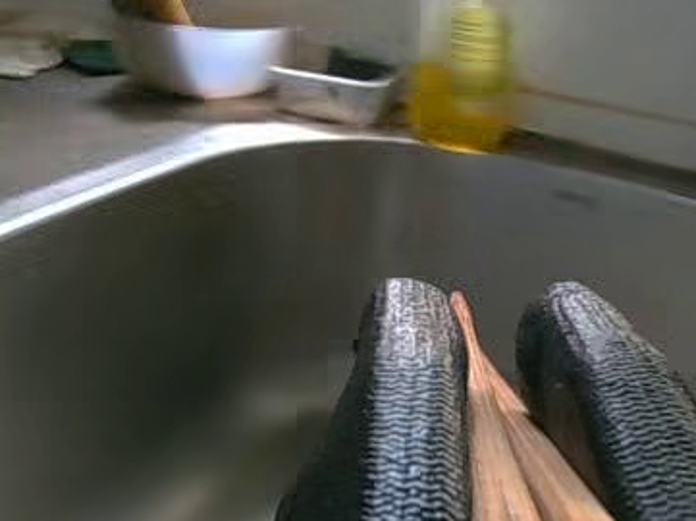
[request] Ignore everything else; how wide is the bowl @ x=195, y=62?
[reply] 5 centimeters
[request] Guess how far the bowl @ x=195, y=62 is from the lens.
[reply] 52 centimeters
